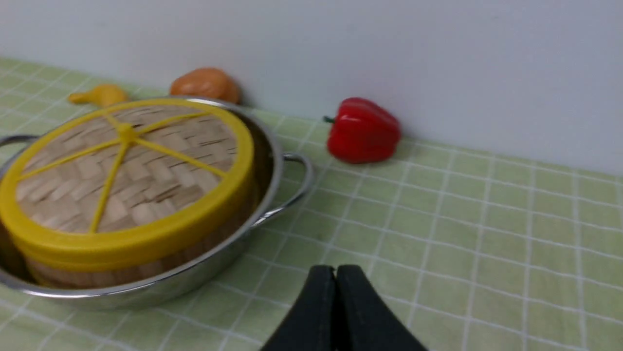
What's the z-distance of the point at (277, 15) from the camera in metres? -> 0.52
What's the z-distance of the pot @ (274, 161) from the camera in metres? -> 0.43
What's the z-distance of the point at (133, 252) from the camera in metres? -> 0.33
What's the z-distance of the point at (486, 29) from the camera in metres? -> 0.44
